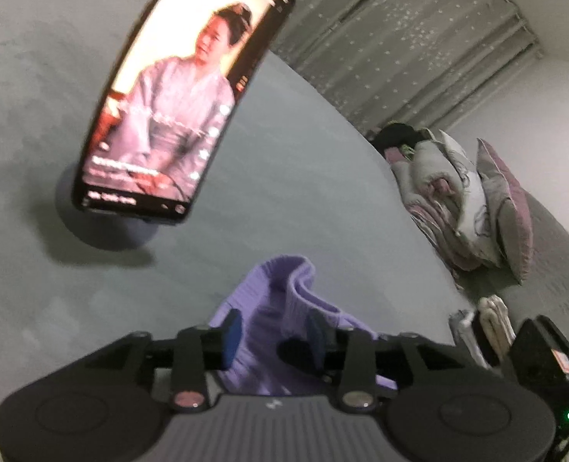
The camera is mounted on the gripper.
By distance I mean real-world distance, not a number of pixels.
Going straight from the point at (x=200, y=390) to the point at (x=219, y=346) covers 1.2 inches.
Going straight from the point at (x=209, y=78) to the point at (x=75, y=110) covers 6.0 inches.
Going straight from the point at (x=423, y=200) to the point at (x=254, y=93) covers 32.9 inches.
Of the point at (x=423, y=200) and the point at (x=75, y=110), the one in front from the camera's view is the point at (x=75, y=110).
